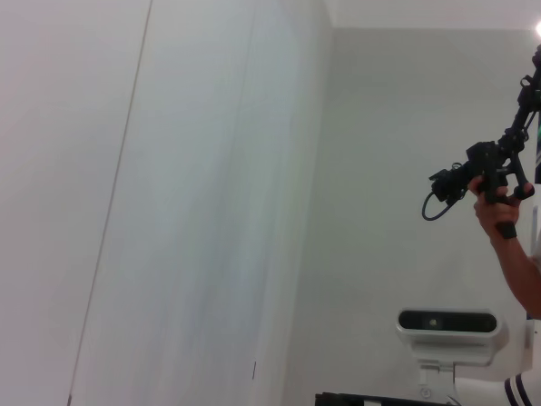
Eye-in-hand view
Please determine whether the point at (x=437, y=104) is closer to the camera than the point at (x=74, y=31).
No
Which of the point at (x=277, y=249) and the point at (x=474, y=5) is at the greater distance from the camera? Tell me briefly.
The point at (x=474, y=5) is farther.
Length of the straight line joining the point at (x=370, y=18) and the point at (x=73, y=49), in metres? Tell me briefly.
Estimated: 1.41 metres.
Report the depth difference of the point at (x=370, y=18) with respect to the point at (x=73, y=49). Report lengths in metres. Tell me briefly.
Close to 1.23 metres.
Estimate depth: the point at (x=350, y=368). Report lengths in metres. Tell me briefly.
Approximately 1.60 metres.
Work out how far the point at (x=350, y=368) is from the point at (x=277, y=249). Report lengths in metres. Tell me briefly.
I'd say 0.46 metres.
